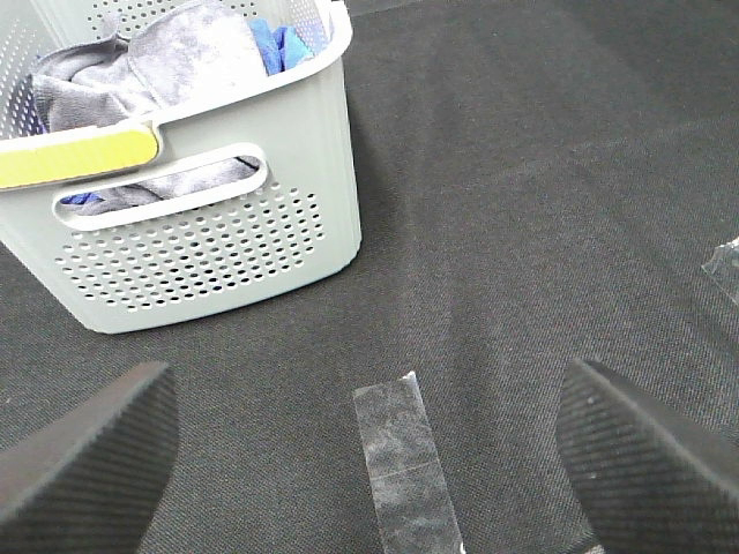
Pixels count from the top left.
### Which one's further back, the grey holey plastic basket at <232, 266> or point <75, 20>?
point <75, 20>

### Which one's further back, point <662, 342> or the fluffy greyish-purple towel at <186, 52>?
the fluffy greyish-purple towel at <186, 52>

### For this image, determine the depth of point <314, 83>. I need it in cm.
Approximately 31.8 cm.

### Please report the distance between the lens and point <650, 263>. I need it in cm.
Its depth is about 43.5 cm.

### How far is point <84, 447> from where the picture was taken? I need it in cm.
The camera is 8.4 cm from point <84, 447>.

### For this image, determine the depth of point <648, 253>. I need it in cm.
Estimated at 44.2 cm.

